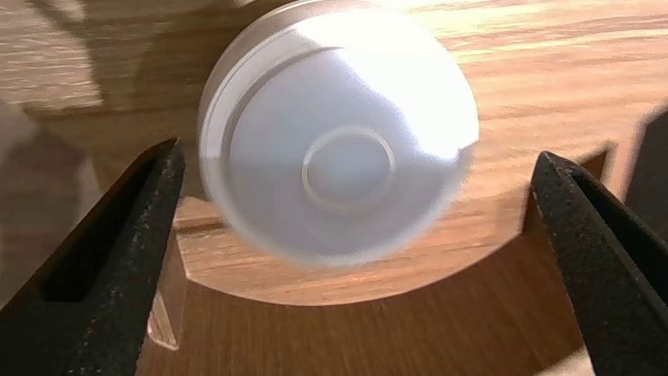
Comparing how far the spot at pixel (586, 43) and the spot at pixel (207, 295) are from the camera, the nearer is the spot at pixel (586, 43).
Comparing how far the spot at pixel (164, 14) and the spot at pixel (218, 361) are from the camera, the nearer is the spot at pixel (164, 14).
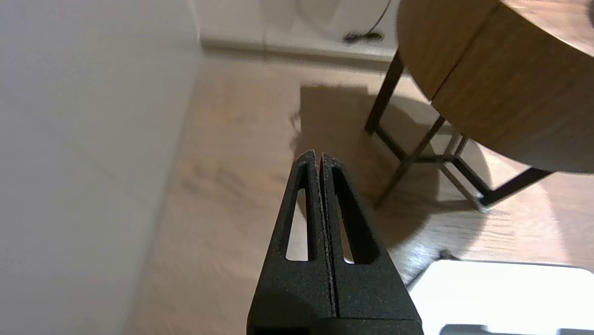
Comparing how far the spot at pixel (333, 39) and the spot at pixel (136, 203) are from the camera, the nearer is the spot at pixel (136, 203).
Comparing how far the spot at pixel (268, 120) and the spot at pixel (84, 259) are from the camera, the nearer is the spot at pixel (84, 259).
